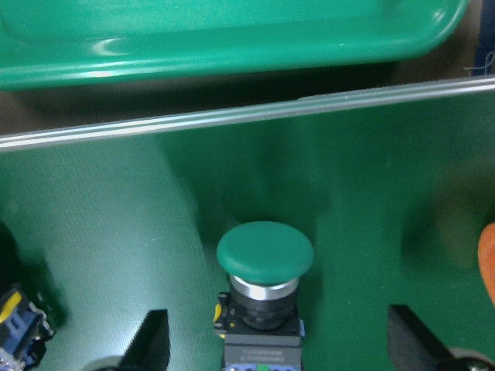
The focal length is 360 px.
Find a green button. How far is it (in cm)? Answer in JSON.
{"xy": [265, 253], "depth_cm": 14.0}
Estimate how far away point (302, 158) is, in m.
0.146
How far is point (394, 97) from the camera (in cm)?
13.8
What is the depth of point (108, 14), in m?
0.185
